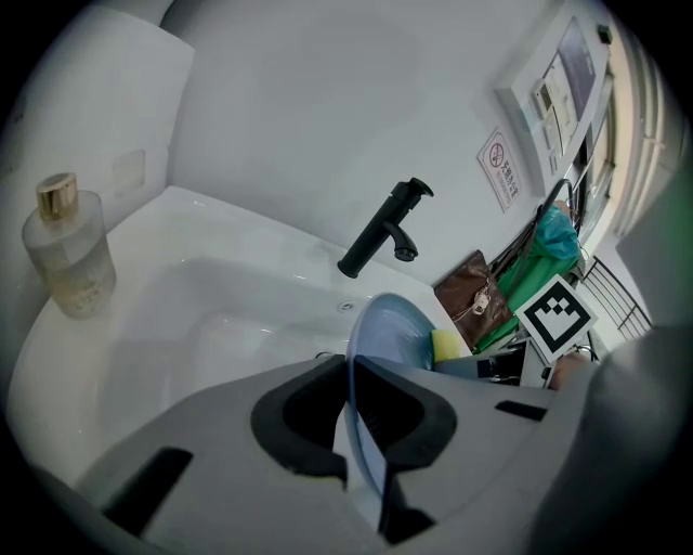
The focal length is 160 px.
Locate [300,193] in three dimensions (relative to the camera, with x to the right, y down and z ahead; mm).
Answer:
(-86, -155, 278)

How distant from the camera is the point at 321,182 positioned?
0.274 meters

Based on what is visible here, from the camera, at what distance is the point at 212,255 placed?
6.63 inches

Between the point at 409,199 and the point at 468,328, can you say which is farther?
the point at 468,328

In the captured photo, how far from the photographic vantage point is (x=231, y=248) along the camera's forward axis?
7.48 inches

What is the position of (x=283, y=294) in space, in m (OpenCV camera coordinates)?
(-0.094, 0.026, 0.232)

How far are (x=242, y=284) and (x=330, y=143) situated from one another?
0.267 meters

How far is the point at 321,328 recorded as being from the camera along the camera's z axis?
28.8 cm

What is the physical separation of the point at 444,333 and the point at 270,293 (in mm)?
250

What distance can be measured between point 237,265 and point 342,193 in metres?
0.225

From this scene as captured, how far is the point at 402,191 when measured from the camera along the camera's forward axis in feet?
0.693

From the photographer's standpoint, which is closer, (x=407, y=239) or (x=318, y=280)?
(x=407, y=239)

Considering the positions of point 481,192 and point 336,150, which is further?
point 481,192

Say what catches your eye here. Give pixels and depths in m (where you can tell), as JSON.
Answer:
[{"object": "plate", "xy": [392, 331]}, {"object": "scrubber", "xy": [446, 345], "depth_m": 0.186}, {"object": "sink", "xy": [195, 314]}]

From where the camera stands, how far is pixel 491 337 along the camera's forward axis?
0.535m

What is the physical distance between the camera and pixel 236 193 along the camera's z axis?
246mm

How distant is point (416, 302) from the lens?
38.4 centimetres

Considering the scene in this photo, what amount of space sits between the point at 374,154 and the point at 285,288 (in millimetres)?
281
